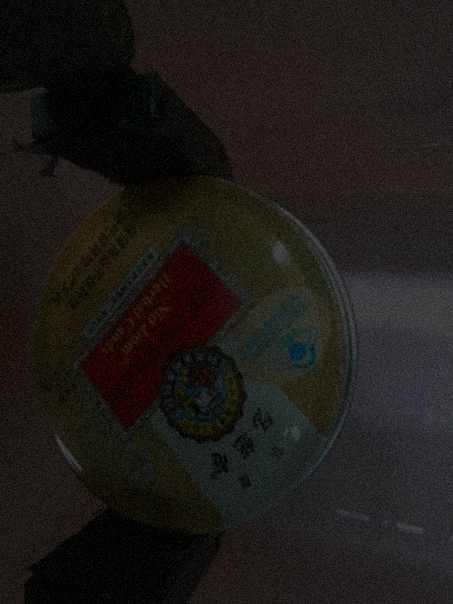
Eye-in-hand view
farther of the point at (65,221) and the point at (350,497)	the point at (65,221)
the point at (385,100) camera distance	6.9 inches
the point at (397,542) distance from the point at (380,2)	8.9 inches
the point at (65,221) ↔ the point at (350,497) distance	7.7 inches
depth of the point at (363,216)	6.8 inches
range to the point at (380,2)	7.0 inches
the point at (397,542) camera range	6.2 inches
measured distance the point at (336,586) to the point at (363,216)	5.9 inches
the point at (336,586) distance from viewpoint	6.4 inches
